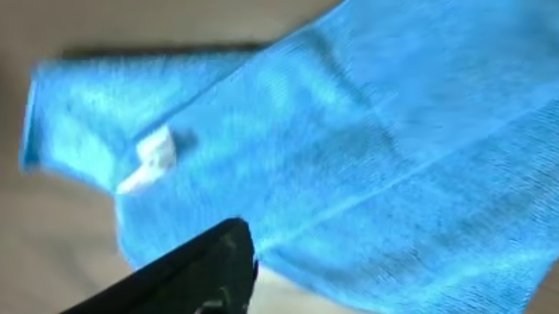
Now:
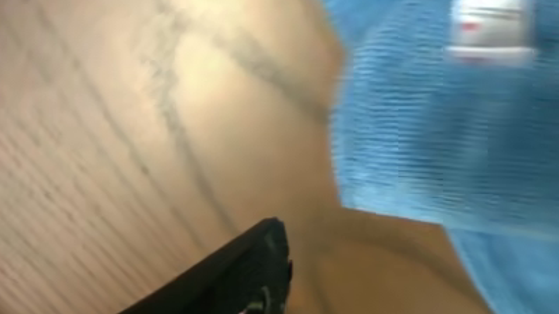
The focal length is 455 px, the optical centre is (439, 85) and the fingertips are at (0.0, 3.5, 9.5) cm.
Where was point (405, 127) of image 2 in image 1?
[157, 230]
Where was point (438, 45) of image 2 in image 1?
[145, 181]
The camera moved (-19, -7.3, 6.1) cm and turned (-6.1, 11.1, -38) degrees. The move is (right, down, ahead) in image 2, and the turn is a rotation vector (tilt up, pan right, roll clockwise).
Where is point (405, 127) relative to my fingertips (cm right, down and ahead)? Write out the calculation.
Same point in image 1: (157, 230)
Lens distortion: small
Corrected for the turn = (157, 230) rotated by (6.1, -11.1, 38) degrees = (3, -65)
Disparity in x = 3 - 405 = -402 px
Pixels from centre = 3 - 439 = -436 px
Depth = (focal length * move right - pixels from centre * move ahead) / disparity = (455 * (-19) - (-436) * 6.1) / (-402) = (-8645 - (-2659.6)) / (-402) = -5985.4 / (-402) = 14.9 cm
Right of the camera = (x - centre x) * depth / focal length = (405 - 439) * 14.9 / 455 = -1.1 cm
Down from the camera = (y - centre y) * depth / focal length = (127 - 85) * 14.9 / 455 = 1.4 cm
From the fingertips = (right, down, depth) - fingertips = (-1.1, 1.4, 14.9) - (0.0, 3.5, 9.5) = (-1.1, -2.1, 5.4) cm
Between the fingers? no
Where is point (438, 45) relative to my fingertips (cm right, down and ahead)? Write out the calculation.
Same point in image 1: (145, 181)
Lens distortion: small
Corrected for the turn = (145, 181) rotated by (6.1, -11.1, 38) degrees = (24, -120)
Disparity in x = 24 - 438 = -414 px
Pixels from centre = 24 - 439 = -415 px
Depth = (focal length * move right - pixels from centre * move ahead) / disparity = (455 * (-19) - (-415) * 6.1) / (-414) = (-8645 - (-2531.5)) / (-414) = -6113.5 / (-414) = 14.8 cm
Right of the camera = (x - centre x) * depth / focal length = (438 - 439) * 14.8 / 455 = 0.0 cm
Down from the camera = (y - centre y) * depth / focal length = (45 - 85) * 14.8 / 455 = -1.3 cm
From the fingertips = (right, down, depth) - fingertips = (0.0, -1.3, 14.8) - (0.0, 3.5, 9.5) = (0.0, -4.8, 5.3) cm
Between the fingers? no
